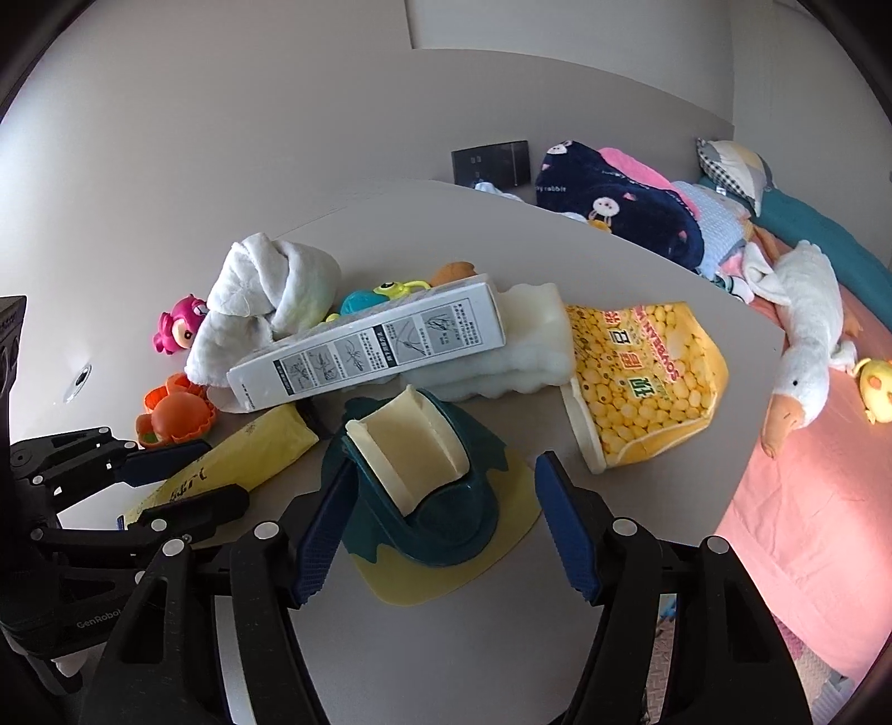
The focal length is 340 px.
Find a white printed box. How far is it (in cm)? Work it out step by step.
Location: (450, 320)
Endpoints: (355, 312), (373, 379)
Span in the image = √((373 - 355)² + (379 - 312)²) = 69 px
Real span ≈ 3.0 cm
Depth = focal length × real span / span in the image = 340 × 3.0 / 69 = 14.8 cm
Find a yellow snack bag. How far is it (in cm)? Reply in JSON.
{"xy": [648, 383], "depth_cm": 14.3}
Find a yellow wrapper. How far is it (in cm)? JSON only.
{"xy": [277, 439], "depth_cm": 13.8}
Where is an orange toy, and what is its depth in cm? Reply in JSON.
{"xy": [178, 414], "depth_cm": 14.7}
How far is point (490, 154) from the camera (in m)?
0.484
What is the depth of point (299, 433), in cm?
14.1
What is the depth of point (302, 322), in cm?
19.7
